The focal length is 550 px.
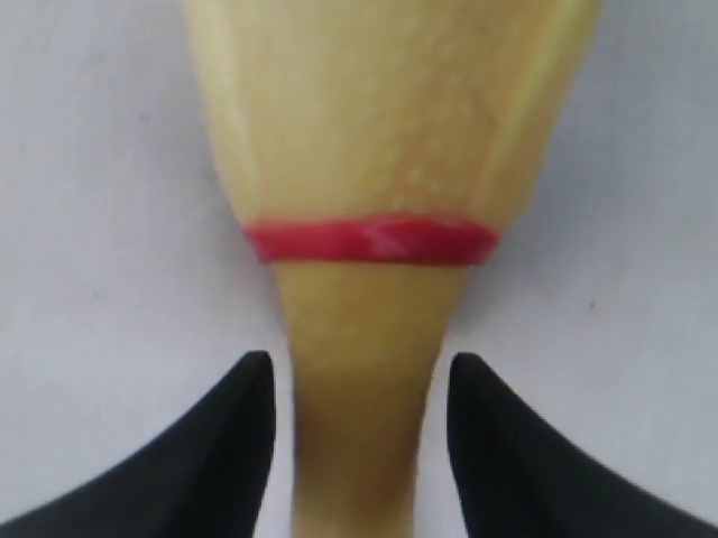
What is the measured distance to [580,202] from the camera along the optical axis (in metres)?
0.147

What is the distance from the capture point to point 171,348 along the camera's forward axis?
0.473 ft

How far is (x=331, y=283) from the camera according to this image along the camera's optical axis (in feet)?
0.324

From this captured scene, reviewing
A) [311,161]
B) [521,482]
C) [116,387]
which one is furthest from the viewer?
[116,387]

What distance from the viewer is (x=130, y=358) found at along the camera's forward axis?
0.473 ft

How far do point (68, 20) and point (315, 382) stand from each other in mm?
115

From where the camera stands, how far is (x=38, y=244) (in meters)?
0.145

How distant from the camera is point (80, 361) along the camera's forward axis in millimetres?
144

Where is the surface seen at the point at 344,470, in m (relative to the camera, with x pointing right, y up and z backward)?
(-0.002, -0.043, -0.106)

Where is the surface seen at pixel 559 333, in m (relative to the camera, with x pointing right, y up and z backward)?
(0.053, -0.024, -0.146)

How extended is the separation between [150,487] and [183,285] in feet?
0.266

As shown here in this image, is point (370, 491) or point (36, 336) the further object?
point (36, 336)

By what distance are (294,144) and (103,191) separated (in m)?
0.074

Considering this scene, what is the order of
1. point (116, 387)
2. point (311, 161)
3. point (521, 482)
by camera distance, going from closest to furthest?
point (521, 482) < point (311, 161) < point (116, 387)

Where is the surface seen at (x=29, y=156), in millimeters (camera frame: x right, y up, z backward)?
(-85, 23, -145)

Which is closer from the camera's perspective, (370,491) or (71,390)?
(370,491)

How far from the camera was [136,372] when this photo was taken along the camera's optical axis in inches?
5.67

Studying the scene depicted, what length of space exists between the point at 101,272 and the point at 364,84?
9.2 cm

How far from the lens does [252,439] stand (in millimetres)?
98

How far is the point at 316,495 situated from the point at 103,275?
0.262ft

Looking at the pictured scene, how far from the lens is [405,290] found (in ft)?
0.326

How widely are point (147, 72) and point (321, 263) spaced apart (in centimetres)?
8.3
